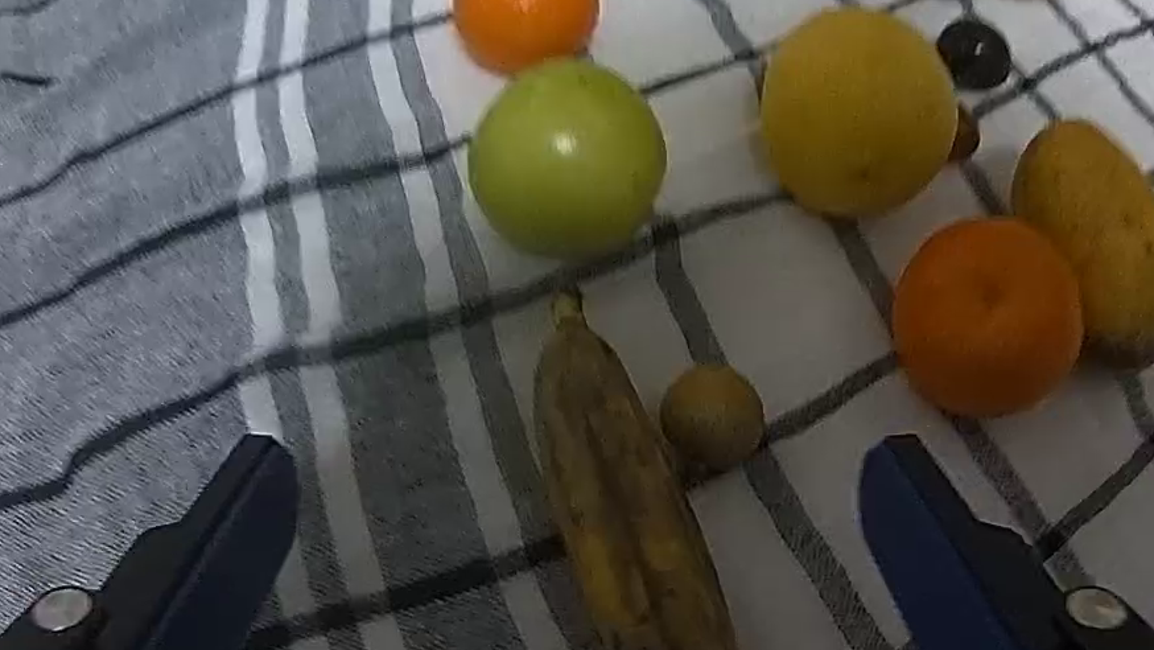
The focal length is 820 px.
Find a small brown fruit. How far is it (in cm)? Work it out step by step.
Position in the image: (712, 415)
Edges: (689, 366), (734, 468)
Apparent size = sqrt((734 - 689)**2 + (468 - 366)**2) = 111 px
Physical size ~ 2.5 cm
Distance from the camera = focal length * physical size / apparent size = 820 * 2.5 / 111 = 18.5 cm
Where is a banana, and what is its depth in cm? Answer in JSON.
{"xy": [637, 531], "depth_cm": 14.3}
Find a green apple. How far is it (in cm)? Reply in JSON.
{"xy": [567, 157], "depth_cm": 18.5}
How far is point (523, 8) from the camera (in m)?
0.236
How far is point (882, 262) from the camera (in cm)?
21.5
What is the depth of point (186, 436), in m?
0.175
